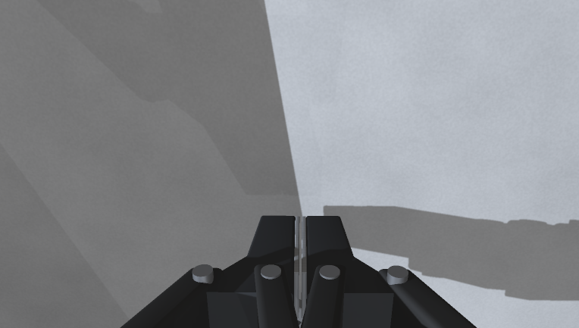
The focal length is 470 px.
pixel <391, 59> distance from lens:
12 centimetres.
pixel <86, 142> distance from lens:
14 centimetres.
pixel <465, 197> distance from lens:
14 centimetres.
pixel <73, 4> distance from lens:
12 centimetres.
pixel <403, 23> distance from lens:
12 centimetres.
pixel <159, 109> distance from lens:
13 centimetres.
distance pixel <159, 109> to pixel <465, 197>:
9 centimetres.
